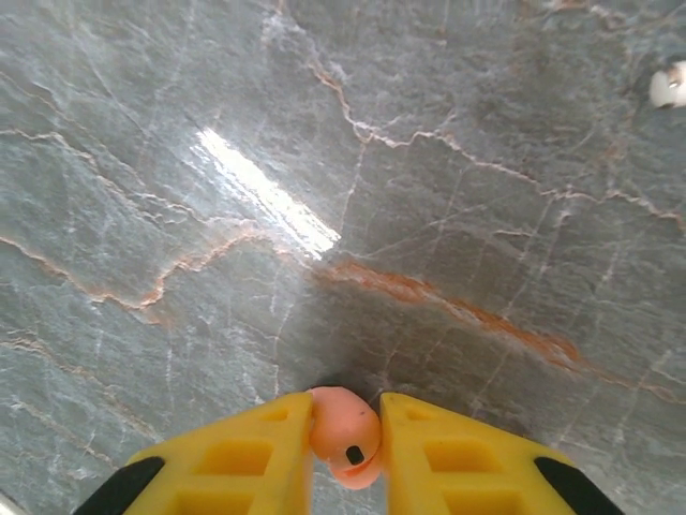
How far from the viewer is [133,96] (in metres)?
0.090

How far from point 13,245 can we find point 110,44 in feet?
0.217

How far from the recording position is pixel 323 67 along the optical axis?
3.05 inches

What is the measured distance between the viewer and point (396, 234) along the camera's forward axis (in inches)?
3.32

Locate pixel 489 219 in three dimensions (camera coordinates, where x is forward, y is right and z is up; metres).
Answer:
(0.079, 0.027, 0.006)

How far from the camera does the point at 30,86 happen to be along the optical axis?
9.6 cm

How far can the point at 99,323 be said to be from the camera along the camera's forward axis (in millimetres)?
116

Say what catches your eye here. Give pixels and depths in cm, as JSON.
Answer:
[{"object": "pink earbud", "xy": [343, 429], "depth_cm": 8.6}]

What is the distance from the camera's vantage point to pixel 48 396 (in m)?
0.134

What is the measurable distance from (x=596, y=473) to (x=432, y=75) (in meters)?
0.090

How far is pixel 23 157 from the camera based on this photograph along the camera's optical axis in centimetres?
10.4

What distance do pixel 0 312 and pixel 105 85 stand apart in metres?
0.084

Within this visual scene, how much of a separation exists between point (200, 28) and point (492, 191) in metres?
0.064

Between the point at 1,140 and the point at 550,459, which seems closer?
the point at 550,459

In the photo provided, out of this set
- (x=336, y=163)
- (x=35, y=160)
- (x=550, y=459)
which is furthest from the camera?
(x=35, y=160)

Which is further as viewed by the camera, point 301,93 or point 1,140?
point 1,140

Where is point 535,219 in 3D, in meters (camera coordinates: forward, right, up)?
(0.076, 0.034, 0.006)

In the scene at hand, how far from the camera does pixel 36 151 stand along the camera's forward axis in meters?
0.102
